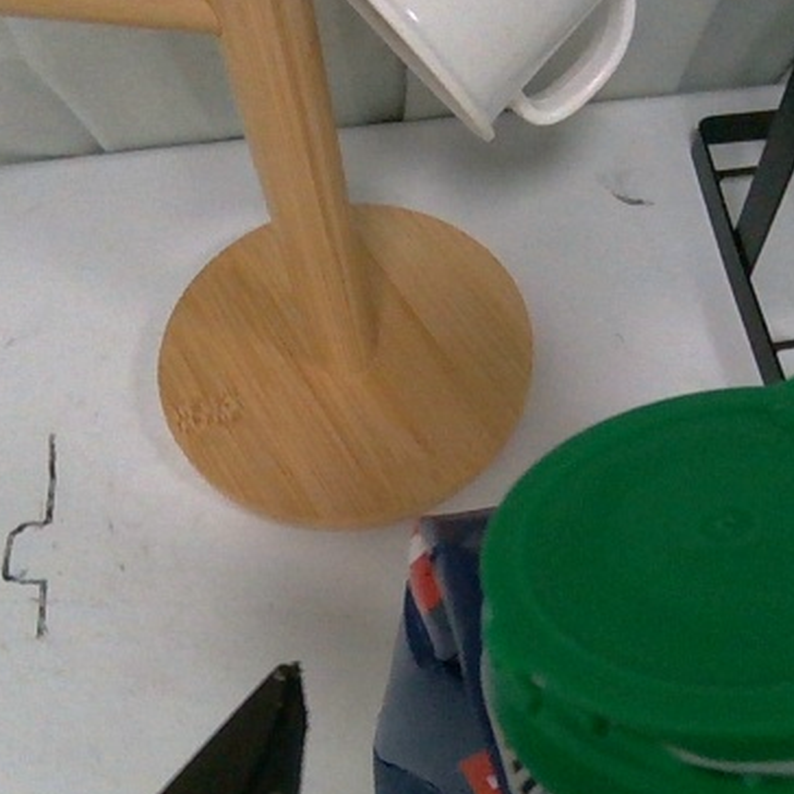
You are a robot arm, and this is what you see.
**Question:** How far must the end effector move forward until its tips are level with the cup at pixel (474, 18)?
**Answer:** The cup at pixel (474, 18): 5.0in.

